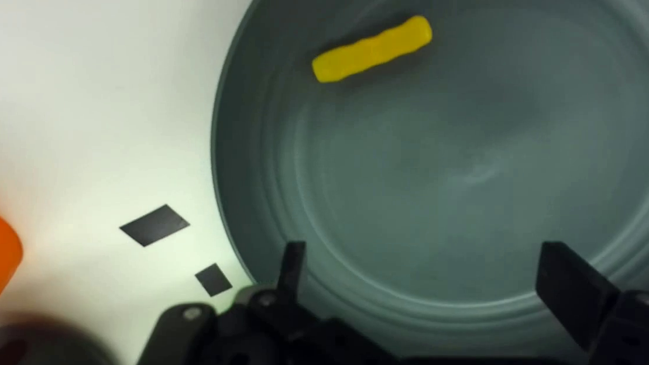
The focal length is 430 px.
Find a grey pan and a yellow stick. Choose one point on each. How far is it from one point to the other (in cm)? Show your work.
Grey pan: pixel (487, 135), depth ≈ 21.5 cm
Yellow stick: pixel (373, 48), depth ≈ 18.9 cm
Difference across the image ≈ 6.9 cm
Depth difference = 21.5 - 18.9 = 2.6 cm
Distance = √(difference across the image² + depth difference²) = √(6.9² + 2.6²) = 7.4 cm
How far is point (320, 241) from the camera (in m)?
0.248
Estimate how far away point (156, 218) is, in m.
0.255
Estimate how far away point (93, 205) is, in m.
0.254
